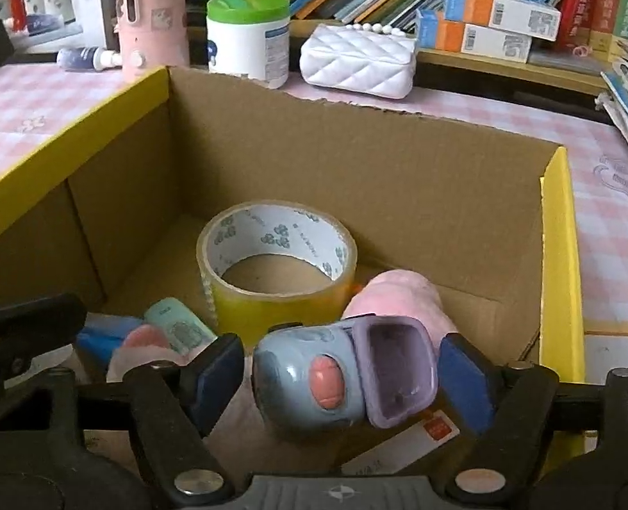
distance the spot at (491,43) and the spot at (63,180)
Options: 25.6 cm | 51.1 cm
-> 51.1 cm
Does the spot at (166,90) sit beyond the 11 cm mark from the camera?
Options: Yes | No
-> Yes
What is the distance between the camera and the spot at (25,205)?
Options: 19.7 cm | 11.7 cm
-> 19.7 cm
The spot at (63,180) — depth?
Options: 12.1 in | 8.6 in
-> 8.6 in
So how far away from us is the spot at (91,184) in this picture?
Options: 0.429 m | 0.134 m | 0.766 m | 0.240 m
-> 0.240 m
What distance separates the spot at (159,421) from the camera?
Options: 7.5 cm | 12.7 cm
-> 7.5 cm
